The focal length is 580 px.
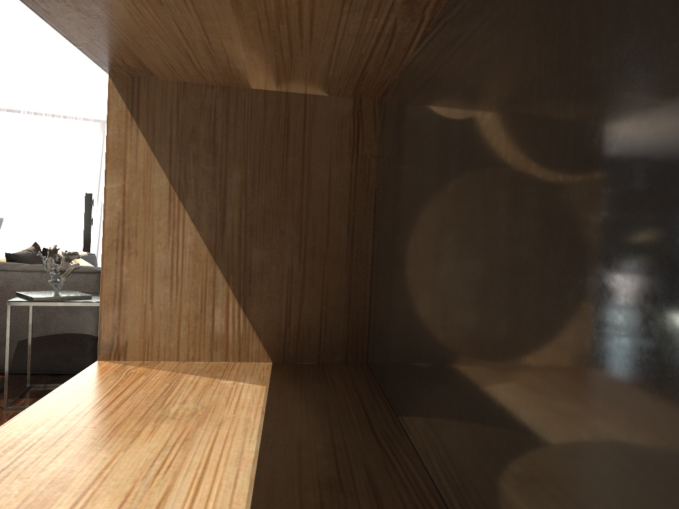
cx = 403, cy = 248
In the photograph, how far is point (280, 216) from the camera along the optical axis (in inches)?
24.0

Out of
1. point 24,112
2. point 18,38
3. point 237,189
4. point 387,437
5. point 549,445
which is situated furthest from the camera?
point 24,112

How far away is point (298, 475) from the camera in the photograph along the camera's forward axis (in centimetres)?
34

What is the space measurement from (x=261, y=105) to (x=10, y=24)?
525cm

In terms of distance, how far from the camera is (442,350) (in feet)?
1.08

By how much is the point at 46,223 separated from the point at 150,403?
955 centimetres

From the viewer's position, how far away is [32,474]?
1.04 ft

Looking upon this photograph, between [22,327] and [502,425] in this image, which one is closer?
[502,425]

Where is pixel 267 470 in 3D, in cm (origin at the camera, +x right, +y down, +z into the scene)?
(-8, 13, 34)

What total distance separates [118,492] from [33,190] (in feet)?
31.9

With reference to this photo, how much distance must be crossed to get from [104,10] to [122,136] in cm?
20

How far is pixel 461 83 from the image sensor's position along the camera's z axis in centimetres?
32

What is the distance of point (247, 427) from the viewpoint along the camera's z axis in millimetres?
411

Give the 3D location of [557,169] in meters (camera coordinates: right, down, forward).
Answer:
(0.05, -0.03, 0.19)

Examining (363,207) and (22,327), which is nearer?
(363,207)

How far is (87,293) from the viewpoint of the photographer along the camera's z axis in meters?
3.27

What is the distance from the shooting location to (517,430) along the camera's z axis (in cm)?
22

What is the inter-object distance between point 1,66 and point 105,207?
6.81 metres

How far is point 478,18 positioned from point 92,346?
3994mm

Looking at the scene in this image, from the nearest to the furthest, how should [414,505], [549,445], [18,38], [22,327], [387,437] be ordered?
1. [549,445]
2. [414,505]
3. [387,437]
4. [22,327]
5. [18,38]

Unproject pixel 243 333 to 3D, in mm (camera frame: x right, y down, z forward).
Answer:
(-167, 88, 606)

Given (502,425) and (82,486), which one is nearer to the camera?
(502,425)

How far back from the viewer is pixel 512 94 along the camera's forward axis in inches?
9.4
